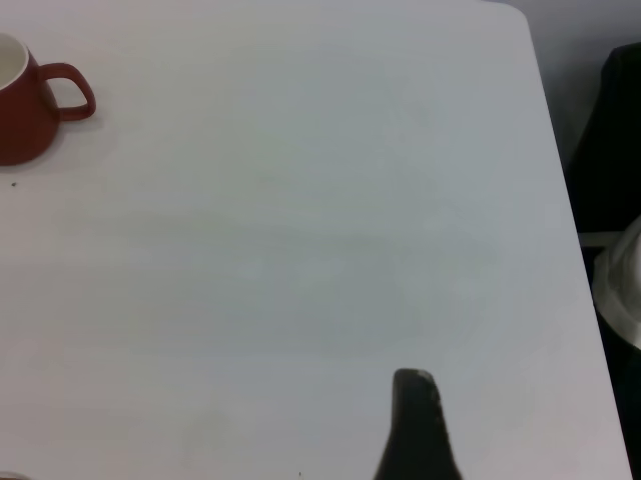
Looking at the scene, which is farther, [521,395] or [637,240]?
[637,240]

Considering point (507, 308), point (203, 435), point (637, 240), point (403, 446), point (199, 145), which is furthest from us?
point (637, 240)

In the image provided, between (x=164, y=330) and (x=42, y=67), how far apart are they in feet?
0.808

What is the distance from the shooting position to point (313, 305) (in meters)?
0.500

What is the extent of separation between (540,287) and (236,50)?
38.2 cm

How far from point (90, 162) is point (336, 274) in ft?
0.803

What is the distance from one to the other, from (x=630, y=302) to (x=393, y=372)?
43.6cm

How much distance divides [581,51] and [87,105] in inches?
24.13

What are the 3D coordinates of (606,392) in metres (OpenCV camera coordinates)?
(0.228, 0.116, 0.482)

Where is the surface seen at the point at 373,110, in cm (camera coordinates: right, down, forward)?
(5.8, -13.6, 61.3)

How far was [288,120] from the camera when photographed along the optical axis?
59.8cm

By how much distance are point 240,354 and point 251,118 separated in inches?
9.52

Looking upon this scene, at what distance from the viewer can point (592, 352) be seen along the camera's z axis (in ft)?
1.636

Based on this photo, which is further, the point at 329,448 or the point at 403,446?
the point at 329,448

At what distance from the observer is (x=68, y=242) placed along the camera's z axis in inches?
20.14

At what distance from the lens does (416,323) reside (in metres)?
0.499

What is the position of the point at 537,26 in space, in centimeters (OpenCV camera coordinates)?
(28.0, -27.6, 77.5)

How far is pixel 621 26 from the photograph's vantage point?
0.756 metres

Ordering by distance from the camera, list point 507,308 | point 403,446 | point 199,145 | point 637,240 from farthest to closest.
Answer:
point 637,240 → point 199,145 → point 507,308 → point 403,446

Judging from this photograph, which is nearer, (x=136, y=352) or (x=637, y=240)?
(x=136, y=352)

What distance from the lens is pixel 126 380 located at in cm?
45.7

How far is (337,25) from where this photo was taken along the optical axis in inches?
26.42

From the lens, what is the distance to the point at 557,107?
2.894 feet
